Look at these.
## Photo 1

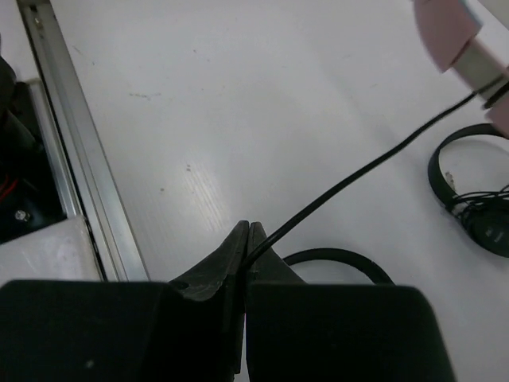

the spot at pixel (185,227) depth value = 34.5 cm
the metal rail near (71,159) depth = 36.5 cm
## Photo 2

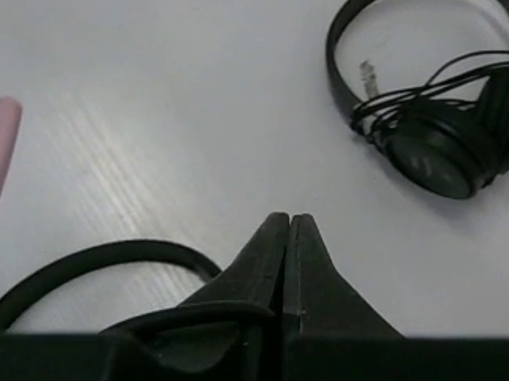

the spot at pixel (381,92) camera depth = 43.3 cm
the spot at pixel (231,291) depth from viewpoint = 9.7 cm
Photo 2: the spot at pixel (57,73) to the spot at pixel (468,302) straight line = 31.0 cm
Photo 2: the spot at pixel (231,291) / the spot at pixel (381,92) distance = 36.0 cm
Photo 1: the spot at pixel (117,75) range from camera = 41.7 cm
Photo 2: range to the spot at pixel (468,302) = 38.9 cm
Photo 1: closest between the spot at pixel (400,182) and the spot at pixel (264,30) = The spot at pixel (400,182)
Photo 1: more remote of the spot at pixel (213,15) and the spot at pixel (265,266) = The spot at pixel (213,15)
